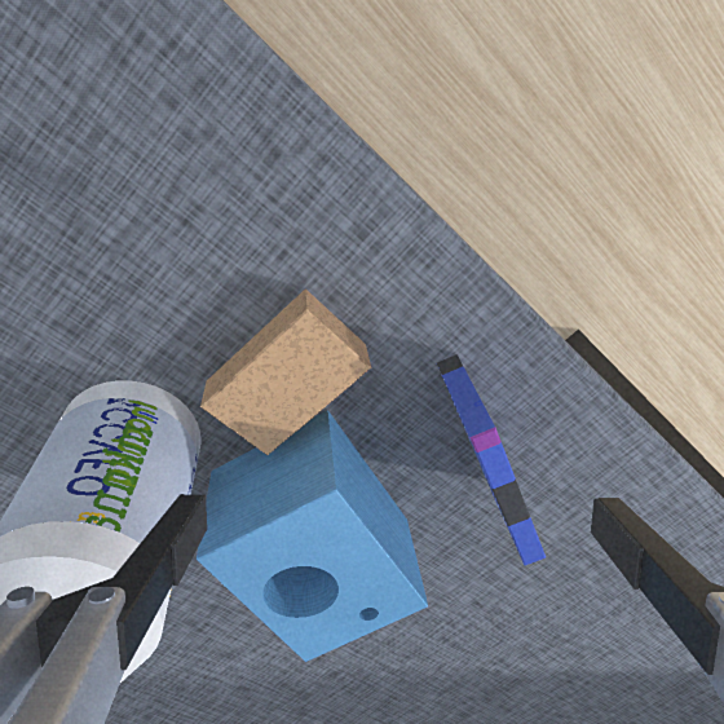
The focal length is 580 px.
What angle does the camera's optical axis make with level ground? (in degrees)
Approximately 60°.
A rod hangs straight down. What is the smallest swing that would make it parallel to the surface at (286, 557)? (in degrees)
Approximately 90°.
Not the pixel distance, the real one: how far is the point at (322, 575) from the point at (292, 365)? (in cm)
Approximately 12 cm.
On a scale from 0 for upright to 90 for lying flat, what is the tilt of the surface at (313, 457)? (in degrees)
Approximately 0°.
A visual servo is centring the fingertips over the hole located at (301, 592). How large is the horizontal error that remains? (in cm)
Approximately 11 cm.
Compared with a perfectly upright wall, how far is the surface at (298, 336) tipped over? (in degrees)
Approximately 90°.
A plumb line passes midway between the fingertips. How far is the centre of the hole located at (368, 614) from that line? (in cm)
Approximately 13 cm.
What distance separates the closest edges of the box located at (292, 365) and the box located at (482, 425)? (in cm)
Approximately 4 cm.
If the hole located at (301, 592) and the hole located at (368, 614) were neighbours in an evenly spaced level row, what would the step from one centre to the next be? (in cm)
Approximately 4 cm.
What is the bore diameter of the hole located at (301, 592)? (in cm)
Approximately 3 cm.
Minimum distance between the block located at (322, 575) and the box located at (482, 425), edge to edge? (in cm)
Approximately 5 cm.
